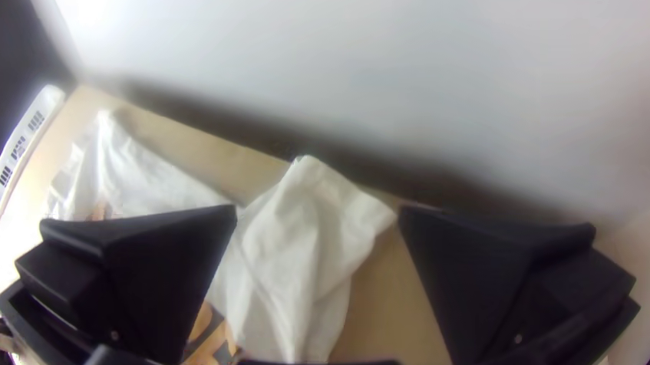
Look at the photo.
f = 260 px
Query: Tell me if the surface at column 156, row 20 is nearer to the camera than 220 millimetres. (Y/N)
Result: N
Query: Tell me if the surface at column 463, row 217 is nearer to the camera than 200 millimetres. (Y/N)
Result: Y
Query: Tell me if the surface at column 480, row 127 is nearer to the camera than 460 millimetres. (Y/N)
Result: Y
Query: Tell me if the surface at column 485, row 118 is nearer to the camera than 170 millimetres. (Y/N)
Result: N
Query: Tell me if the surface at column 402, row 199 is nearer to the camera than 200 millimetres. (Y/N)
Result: N
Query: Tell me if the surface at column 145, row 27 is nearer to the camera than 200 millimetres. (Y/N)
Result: N
